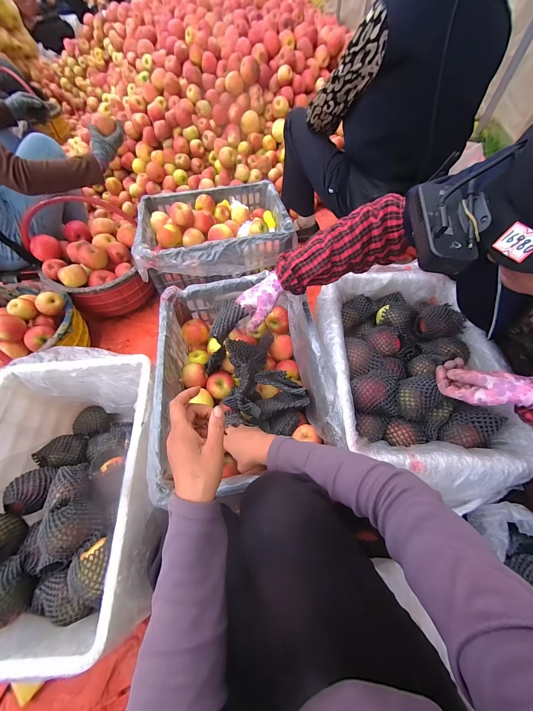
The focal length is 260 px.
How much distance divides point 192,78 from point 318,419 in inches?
69.25

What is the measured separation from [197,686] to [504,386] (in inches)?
21.15

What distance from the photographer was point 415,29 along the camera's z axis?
0.56 meters

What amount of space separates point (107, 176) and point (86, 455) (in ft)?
4.86

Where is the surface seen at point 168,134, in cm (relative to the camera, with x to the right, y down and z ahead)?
(-50.3, -113.8, 132.9)

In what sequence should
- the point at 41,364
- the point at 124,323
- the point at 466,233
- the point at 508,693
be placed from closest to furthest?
1. the point at 508,693
2. the point at 466,233
3. the point at 41,364
4. the point at 124,323

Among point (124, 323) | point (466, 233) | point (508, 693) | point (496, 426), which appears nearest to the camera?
point (508, 693)

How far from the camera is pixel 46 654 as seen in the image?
362mm

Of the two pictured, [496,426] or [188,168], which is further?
[188,168]

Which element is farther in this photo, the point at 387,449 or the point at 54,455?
the point at 54,455

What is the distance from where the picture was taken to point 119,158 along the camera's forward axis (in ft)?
4.56

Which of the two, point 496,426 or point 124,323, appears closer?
point 496,426

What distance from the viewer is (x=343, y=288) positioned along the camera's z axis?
698 mm

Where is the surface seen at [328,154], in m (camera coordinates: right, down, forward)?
(0.209, -0.681, 0.877)

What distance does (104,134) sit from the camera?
2.617 ft

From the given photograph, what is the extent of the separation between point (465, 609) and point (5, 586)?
2.328 feet

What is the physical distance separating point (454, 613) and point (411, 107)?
0.95 m

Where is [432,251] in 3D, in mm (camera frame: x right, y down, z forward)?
(161, -101, 250)

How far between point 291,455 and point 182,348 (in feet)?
1.48

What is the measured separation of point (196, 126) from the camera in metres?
1.28

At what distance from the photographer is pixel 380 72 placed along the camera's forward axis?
2.075 ft

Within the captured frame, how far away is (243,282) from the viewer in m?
0.69

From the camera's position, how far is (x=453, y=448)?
46.0cm
